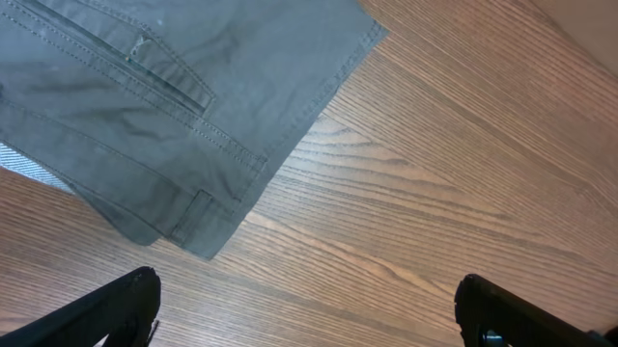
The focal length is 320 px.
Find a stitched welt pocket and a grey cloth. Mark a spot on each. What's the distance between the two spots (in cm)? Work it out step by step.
Stitched welt pocket: pixel (108, 34), depth: about 21.2 cm
Grey cloth: pixel (166, 95), depth: about 23.0 cm
Gap in the image plane: about 5.0 cm
Depth gap = 23.0 - 21.2 = 1.8 cm
Total distance = sqrt(gap in the image plane^2 + depth gap^2) = sqrt(5.0^2 + 1.8^2) = 5.3 cm
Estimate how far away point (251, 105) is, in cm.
24.2
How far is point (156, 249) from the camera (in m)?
0.300
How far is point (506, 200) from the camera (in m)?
0.423
